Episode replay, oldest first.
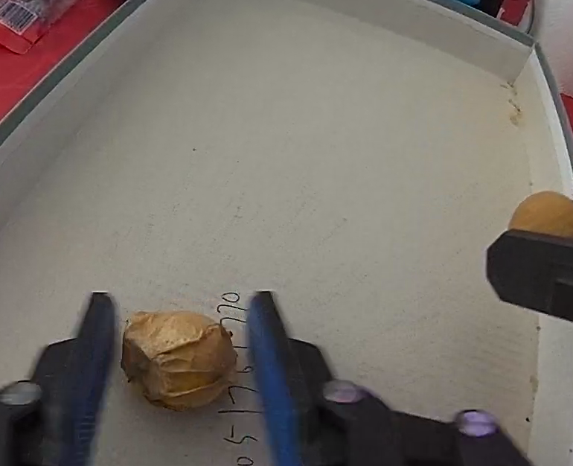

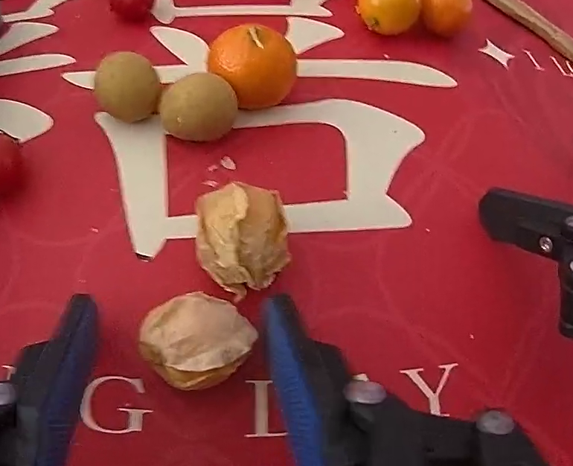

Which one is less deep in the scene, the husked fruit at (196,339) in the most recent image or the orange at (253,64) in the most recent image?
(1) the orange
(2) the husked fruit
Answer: 2
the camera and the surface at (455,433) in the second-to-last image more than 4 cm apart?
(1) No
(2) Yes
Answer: 2
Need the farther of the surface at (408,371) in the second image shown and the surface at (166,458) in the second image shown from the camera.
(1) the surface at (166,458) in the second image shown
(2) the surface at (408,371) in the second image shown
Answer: 2
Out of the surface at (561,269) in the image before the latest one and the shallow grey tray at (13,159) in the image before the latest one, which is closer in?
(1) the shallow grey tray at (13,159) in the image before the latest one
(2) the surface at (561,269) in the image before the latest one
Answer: 2
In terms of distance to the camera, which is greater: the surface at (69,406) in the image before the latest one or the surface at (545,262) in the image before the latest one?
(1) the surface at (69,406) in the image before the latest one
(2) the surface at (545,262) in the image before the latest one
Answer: 2
